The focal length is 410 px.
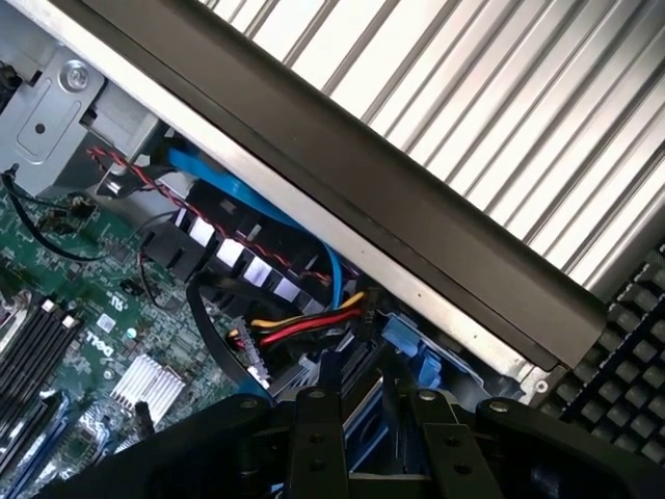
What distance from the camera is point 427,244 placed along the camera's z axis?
0.161 m

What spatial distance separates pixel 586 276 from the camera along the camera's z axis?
12.95 inches

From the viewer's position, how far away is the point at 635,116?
322 millimetres

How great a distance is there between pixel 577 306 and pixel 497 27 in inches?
10.29

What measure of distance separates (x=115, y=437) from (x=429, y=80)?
15.38 inches

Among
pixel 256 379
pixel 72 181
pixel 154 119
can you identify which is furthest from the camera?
pixel 72 181

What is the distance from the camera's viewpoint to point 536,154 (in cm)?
32.8

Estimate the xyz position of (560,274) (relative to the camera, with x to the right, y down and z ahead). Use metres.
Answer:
(0.094, 0.009, 0.167)

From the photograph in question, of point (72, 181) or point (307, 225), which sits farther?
point (72, 181)

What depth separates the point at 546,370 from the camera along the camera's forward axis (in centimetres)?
16.4

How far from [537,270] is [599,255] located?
211 mm

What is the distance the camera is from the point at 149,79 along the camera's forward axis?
0.165m

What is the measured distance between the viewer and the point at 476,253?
16.1 centimetres

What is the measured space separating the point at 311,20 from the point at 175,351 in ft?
0.959

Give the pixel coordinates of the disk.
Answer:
[361, 411]

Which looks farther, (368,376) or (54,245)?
(54,245)

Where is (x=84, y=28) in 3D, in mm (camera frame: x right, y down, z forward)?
(-101, -92, 166)

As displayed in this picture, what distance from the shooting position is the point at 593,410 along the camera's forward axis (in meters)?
0.298

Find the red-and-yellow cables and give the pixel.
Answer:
(308, 322)
